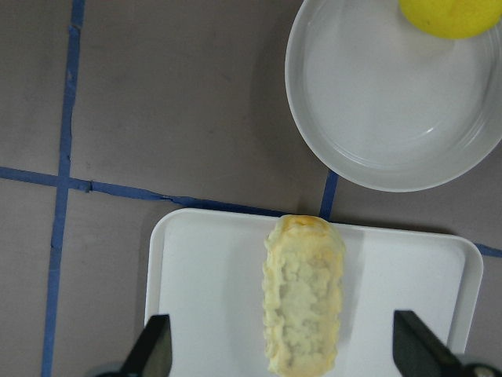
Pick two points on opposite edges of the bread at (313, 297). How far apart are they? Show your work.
Physical size ≈ 6.4 cm
Endpoints: (264, 294), (341, 299)
Size in pixels = √((341 - 264)² + (299 - 294)²) = 77 px
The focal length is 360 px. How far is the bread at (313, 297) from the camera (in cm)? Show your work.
Distance from the camera = focal length · physical size / size in pixels = 360 · 6.4 / 77 = 29.9 cm
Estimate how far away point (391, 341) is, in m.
0.356
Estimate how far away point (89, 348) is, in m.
0.352
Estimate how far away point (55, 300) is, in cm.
34.3
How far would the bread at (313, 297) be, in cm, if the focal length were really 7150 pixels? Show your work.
Distance from the camera = focal length · physical size / size in pixels = 7150 · 6.4 / 77 = 594.3 cm
